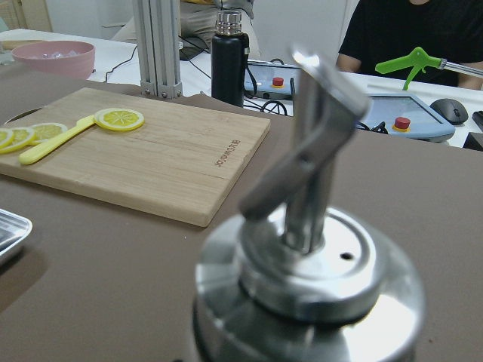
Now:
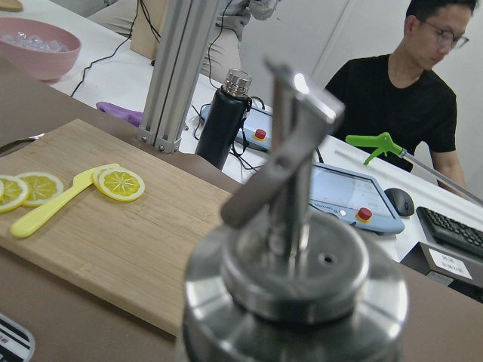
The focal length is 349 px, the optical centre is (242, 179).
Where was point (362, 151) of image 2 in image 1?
[399, 80]
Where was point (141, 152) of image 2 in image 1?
[143, 99]
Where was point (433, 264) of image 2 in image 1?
out of view
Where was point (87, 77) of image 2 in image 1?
[109, 78]
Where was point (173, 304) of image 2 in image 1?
[169, 192]
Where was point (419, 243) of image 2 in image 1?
[471, 134]
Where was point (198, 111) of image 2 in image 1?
hidden
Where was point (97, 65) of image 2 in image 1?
[118, 69]
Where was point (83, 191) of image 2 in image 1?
[86, 130]
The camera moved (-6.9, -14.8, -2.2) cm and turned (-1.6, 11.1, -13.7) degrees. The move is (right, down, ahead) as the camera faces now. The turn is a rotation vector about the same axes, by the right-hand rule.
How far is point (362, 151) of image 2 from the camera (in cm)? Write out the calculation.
Same point in image 1: (399, 80)
Lens distortion: small
With the camera's turn undone = (399, 80) rotated by (1.6, -11.1, 13.7) degrees = (343, 107)
Parallax in y = 107 - 151 = -44 px
Pixels from centre = 107 - 179 = -72 px
Depth = (focal length * move down - pixels from centre * move ahead) / parallax = (349 * (-14.8) - (-72) * (-2.2)) / (-44) = (-5165.2 - 158.4) / (-44) = -5323.6 / (-44) = 121.0 cm
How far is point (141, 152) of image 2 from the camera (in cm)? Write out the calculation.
Same point in image 1: (143, 99)
Lens distortion: small
With the camera's turn undone = (143, 99) rotated by (1.6, -11.1, 13.7) degrees = (90, 51)
Parallax in y = 51 - 152 = -101 px
Pixels from centre = 51 - 179 = -128 px
Depth = (focal length * move down - pixels from centre * move ahead) / parallax = (349 * (-14.8) - (-128) * (-2.2)) / (-101) = (-5165.2 - 281.6) / (-101) = -5446.8 / (-101) = 53.9 cm
